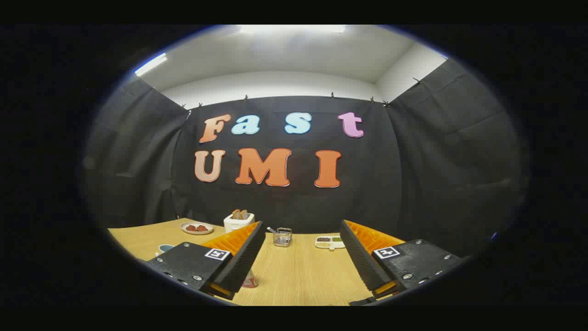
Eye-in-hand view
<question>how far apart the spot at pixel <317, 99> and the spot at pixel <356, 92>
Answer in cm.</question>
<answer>roughly 64.2 cm</answer>
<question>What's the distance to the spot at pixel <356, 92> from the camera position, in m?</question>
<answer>About 1.273 m.</answer>
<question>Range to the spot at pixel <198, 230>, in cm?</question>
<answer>Approximately 57.5 cm.</answer>
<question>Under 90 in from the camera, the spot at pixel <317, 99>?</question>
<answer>Yes</answer>
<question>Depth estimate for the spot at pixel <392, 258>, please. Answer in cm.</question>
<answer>6.2 cm, roughly.</answer>
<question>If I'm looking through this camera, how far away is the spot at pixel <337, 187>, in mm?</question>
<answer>Close to 838 mm.</answer>
